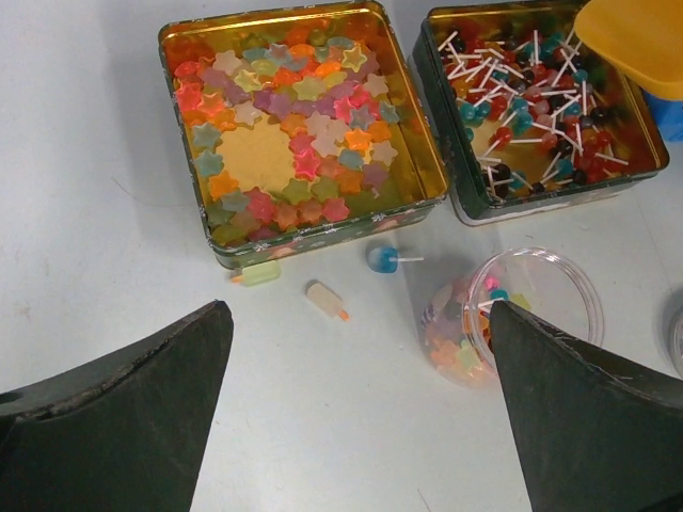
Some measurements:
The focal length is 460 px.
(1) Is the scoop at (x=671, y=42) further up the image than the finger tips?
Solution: Yes.
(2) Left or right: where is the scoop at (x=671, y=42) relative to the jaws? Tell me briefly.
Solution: With respect to the fingers, the scoop at (x=671, y=42) is located on the right.
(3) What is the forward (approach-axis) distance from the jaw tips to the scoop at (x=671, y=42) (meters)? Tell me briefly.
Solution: The approach-axis offset between the TCP and the scoop at (x=671, y=42) is 0.231 meters.
